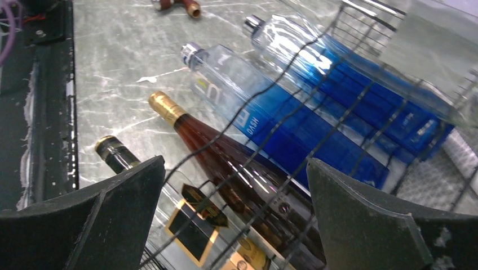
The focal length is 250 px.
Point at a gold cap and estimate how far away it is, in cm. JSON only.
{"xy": [163, 105], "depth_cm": 33.6}
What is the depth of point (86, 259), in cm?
7.8
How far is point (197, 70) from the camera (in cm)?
32.2
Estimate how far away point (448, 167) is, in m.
0.33
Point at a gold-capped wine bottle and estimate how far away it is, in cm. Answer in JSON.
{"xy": [248, 190], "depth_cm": 26.5}
